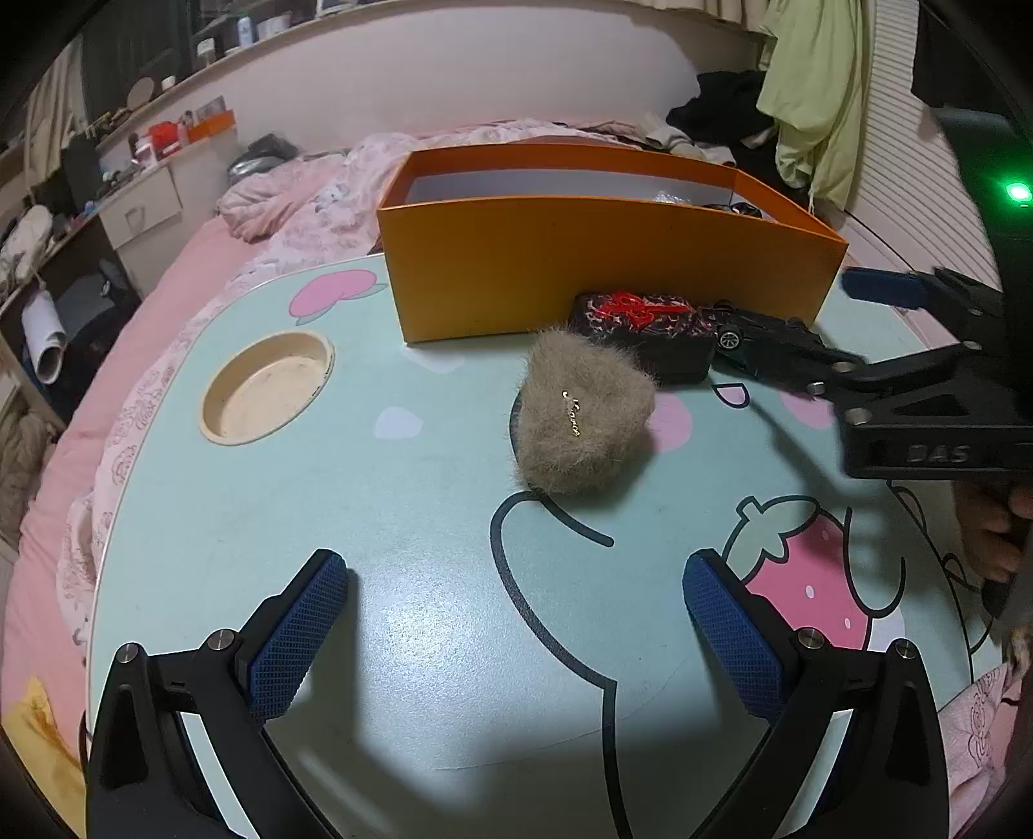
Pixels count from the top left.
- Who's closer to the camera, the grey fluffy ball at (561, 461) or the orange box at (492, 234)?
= grey fluffy ball
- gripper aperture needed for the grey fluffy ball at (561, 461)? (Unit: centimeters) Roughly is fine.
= 4
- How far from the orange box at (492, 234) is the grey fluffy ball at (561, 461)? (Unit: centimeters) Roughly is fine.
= 9
